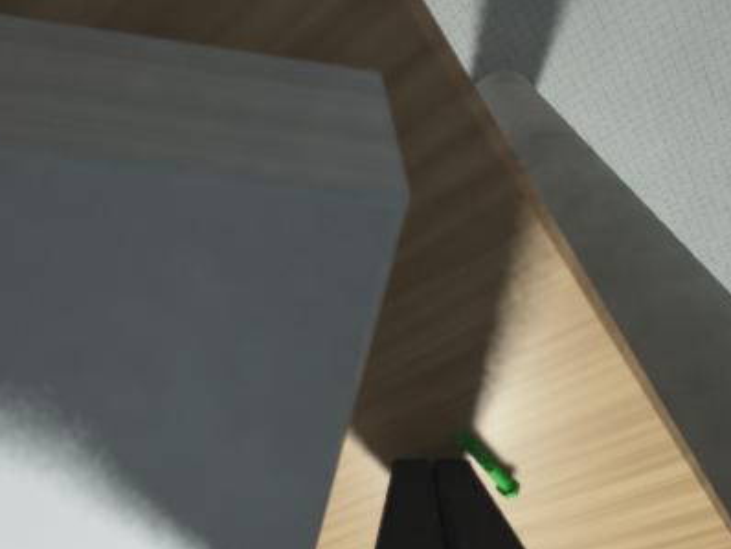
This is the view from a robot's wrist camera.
camera range to the box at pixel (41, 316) (mm): 49
gap fingertips the bolt (mm): 14
required lateral move for the box: left
